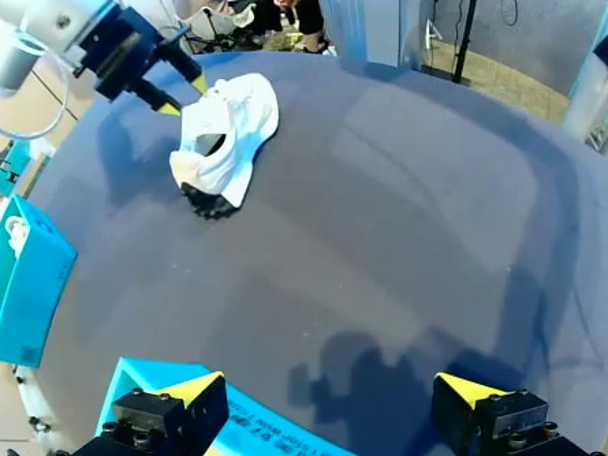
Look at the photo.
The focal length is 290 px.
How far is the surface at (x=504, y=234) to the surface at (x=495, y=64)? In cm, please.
about 218.4 cm
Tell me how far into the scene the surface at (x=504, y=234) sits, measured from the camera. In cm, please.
about 32.4 cm
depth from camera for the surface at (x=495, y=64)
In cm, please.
about 161.5 cm
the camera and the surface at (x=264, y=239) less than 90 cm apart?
yes
